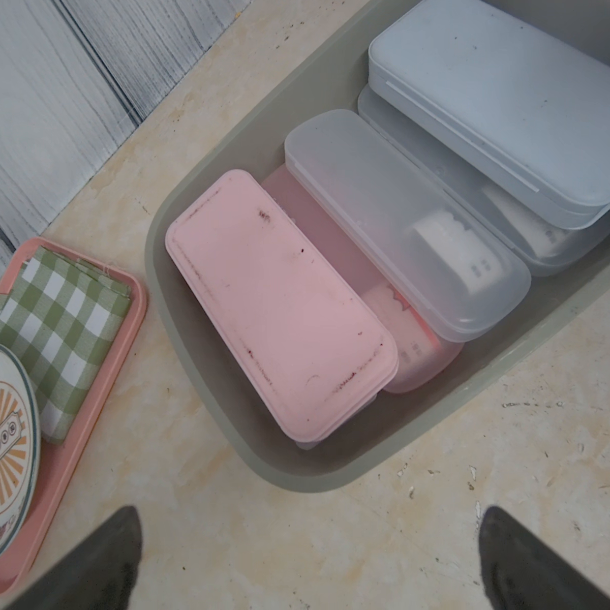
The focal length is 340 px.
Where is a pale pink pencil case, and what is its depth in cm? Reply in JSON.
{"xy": [312, 346], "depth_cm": 22.3}
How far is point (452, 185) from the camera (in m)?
0.257
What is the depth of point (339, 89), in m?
0.309
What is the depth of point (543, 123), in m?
0.215
